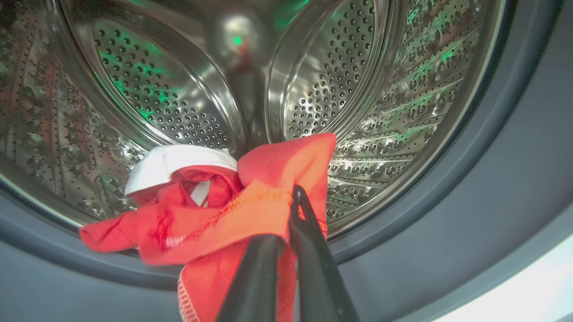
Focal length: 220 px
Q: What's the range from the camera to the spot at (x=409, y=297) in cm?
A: Roughly 12.2 cm from the viewpoint.
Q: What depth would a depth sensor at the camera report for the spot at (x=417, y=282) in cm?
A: Roughly 12.3 cm from the viewpoint.
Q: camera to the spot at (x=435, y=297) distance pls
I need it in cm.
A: I'd say 11.3 cm.
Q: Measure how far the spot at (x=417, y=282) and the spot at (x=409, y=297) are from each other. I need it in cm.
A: Roughly 0.9 cm.
